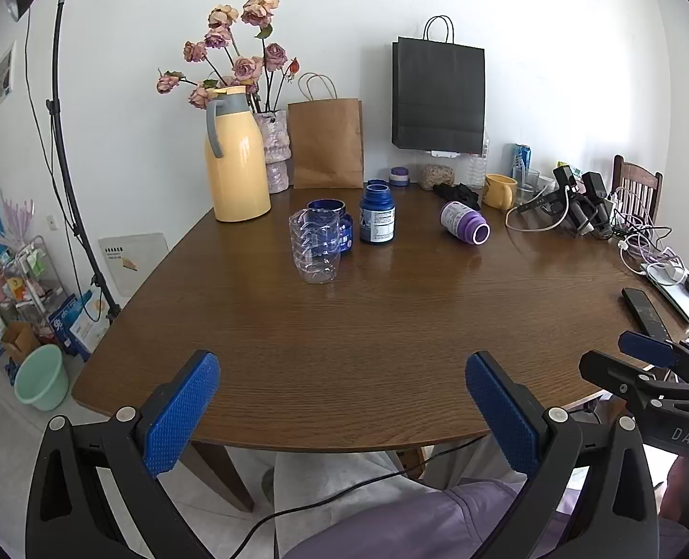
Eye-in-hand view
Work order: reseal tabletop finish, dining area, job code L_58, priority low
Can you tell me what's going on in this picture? Gripper arms with blue pads reach toward a dark wooden table holding a few containers, a vase of dusty pink flowers, a pale yellow jug, bags and a tangle of cables against a white wall.
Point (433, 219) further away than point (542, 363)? yep
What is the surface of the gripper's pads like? The pads are blue with a fine, regular textured pattern.
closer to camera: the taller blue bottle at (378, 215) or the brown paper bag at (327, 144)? Looking at the taller blue bottle at (378, 215) and the brown paper bag at (327, 144), what sits nearer the lens is the taller blue bottle.
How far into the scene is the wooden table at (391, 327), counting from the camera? The range from the camera to the wooden table at (391, 327) is 34.5cm.
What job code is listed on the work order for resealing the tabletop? L_58
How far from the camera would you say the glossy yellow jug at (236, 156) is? Looking through the camera, the glossy yellow jug at (236, 156) is about 54.6cm away.
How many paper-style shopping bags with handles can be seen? Two
